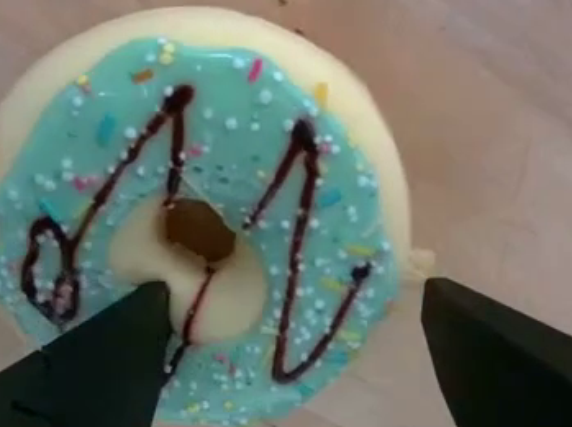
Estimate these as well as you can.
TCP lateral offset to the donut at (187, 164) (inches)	left: 0.9
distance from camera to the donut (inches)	3.4
